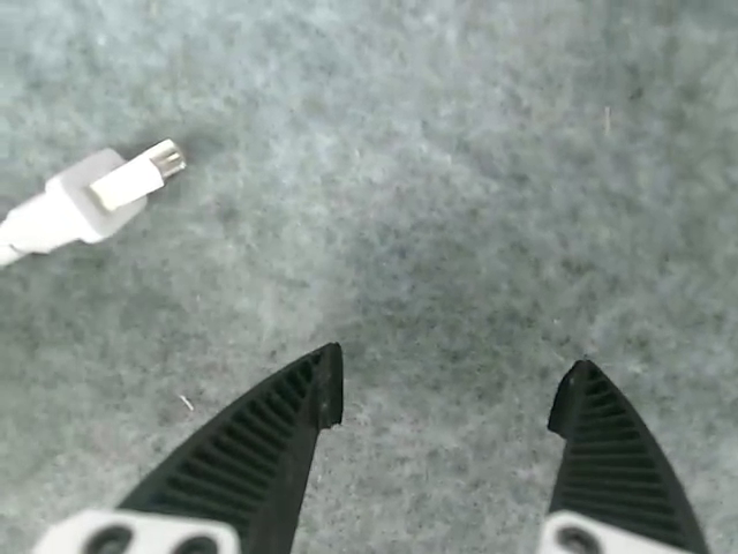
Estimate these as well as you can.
- the depth at the carpet at pixel column 486, row 139? (Unit: meters) Format: JSON
- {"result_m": 0.122}
- depth from camera for the spot at column 178, row 350
(Unit: meters) Format: JSON
- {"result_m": 0.130}
- Find the real distance, not the image one, between the spot at column 570, row 117 and the carpet at pixel column 486, row 139. (Unit: meters) Format: JSON
- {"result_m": 0.020}
